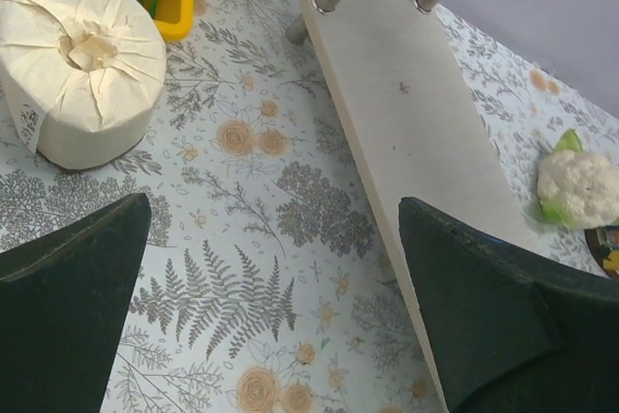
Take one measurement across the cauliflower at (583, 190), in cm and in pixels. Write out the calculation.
Actual size ≈ 11.0 cm
Edges: (556, 223), (608, 161)
Size in pixels = √((608 − 556)² + (223 − 161)²) = 81 px
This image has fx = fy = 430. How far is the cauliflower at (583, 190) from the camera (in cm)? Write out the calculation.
Distance = focal length × actual size / size in pixels = 430 × 11.0 / 81 = 58.4 cm
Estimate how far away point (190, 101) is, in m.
0.433
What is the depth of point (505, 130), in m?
0.643
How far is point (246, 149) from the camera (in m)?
0.444
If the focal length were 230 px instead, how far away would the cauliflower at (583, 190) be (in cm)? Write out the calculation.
Distance = focal length × actual size / size in pixels = 230 × 11.0 / 81 = 31.2 cm
